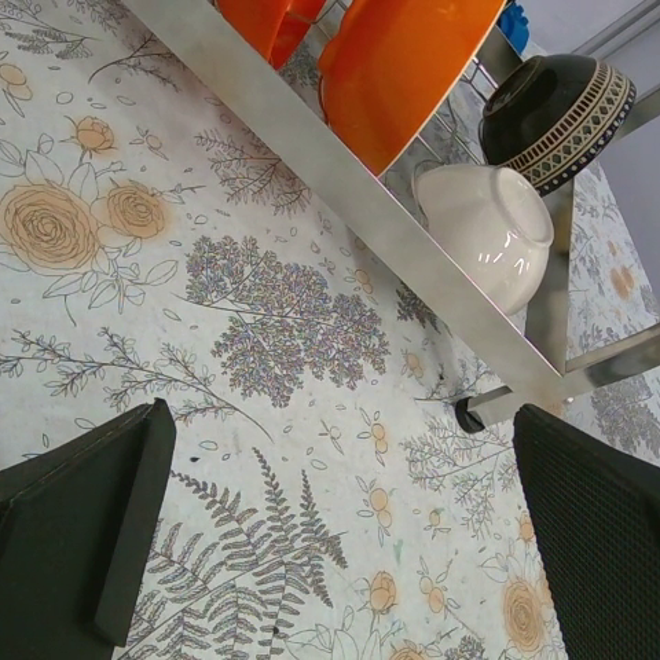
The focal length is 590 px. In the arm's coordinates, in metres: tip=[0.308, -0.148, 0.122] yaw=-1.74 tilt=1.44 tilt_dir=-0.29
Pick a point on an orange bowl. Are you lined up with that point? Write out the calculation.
Orange bowl: at (407, 62)
Going straight down, the gripper lands at: (144, 497)
Offset right in the image ≈ 0.037 m
Offset up in the image ≈ 0.173 m
Image right, in the arm's axes = (cos(yaw), sin(yaw)) = (cos(-1.74), sin(-1.74)) = (-0.168, -0.986)
Image up, in the arm's axes = (-sin(yaw), cos(yaw)) = (0.986, -0.168)
Move = offset right × image right + offset up × image up = 0.037 × (-0.168, -0.986) + 0.173 × (0.986, -0.168) = (0.164, -0.066) m
New position = tip + move = (0.308, -0.148) + (0.164, -0.066) = (0.472, -0.214) m
Length of the move = √(0.164² + (-0.066)²) = 0.177 m
Lined up (within 0.02 m)? 0.177 ≥ 0.02, so no
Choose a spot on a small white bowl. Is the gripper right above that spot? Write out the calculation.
Small white bowl: at (483, 227)
Going straight down, the gripper lands at: (144, 497)
Offset right in the image ≈ 0.126 m
Offset up in the image ≈ 0.149 m
Image right, in the arm's axes = (cos(yaw), sin(yaw)) = (cos(-1.74), sin(-1.74)) = (-0.168, -0.986)
Image up, in the arm's axes = (-sin(yaw), cos(yaw)) = (0.986, -0.168)
Move = offset right × image right + offset up × image up = 0.126 × (-0.168, -0.986) + 0.149 × (0.986, -0.168) = (0.126, -0.149) m
New position = tip + move = (0.308, -0.148) + (0.126, -0.149) = (0.434, -0.297) m
Length of the move = √(0.126² + (-0.149)²) = 0.195 m
Lined up (within 0.02 m)? 0.195 ≥ 0.02, so no
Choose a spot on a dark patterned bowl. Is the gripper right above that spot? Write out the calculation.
Dark patterned bowl: at (558, 103)
Going straight down, the gripper lands at: (144, 497)
Offset right in the image ≈ 0.180 m
Offset up in the image ≈ 0.260 m
Image right, in the arm's axes = (cos(yaw), sin(yaw)) = (cos(-1.74), sin(-1.74)) = (-0.168, -0.986)
Image up, in the arm's axes = (-sin(yaw), cos(yaw)) = (0.986, -0.168)
Move = offset right × image right + offset up × image up = 0.180 × (-0.168, -0.986) + 0.260 × (0.986, -0.168) = (0.226, -0.221) m
New position = tip + move = (0.308, -0.148) + (0.226, -0.221) = (0.534, -0.369) m
Length of the move = √(0.226² + (-0.221)²) = 0.316 m
Lined up (within 0.02 m)? 0.316 ≥ 0.02, so no
